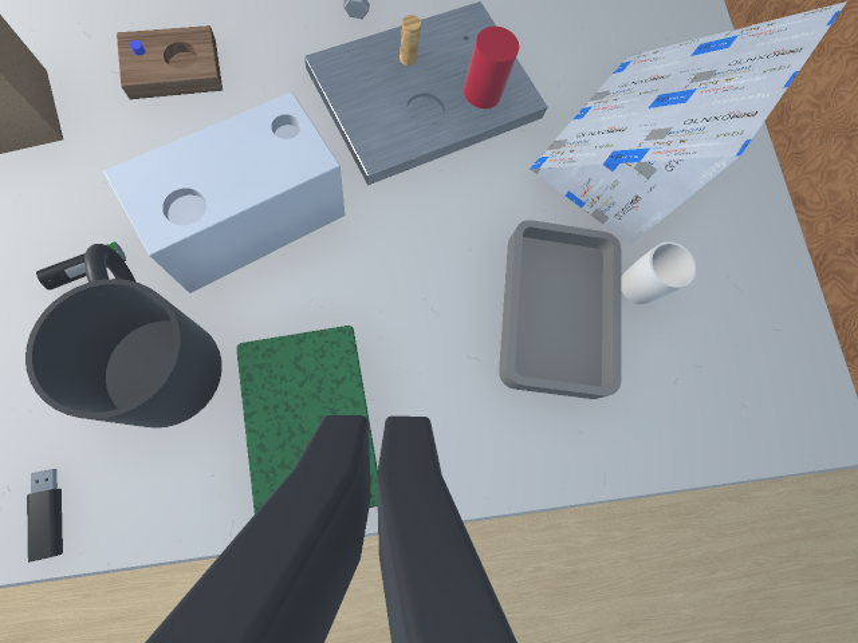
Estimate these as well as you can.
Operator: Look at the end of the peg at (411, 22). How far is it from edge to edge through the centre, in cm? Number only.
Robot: 1.4
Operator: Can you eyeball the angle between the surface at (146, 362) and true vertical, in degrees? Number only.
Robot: 90
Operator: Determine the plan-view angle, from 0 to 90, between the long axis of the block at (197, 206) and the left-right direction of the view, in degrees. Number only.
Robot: 33
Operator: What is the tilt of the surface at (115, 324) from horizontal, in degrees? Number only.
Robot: 90
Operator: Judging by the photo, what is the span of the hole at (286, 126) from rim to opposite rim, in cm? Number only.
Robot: 1.8
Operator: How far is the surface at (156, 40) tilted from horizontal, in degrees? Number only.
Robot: 0
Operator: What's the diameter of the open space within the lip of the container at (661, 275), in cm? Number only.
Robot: 3.1
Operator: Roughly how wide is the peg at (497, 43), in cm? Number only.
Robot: 3.2
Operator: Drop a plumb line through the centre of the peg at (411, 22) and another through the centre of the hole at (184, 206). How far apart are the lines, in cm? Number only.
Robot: 21.7
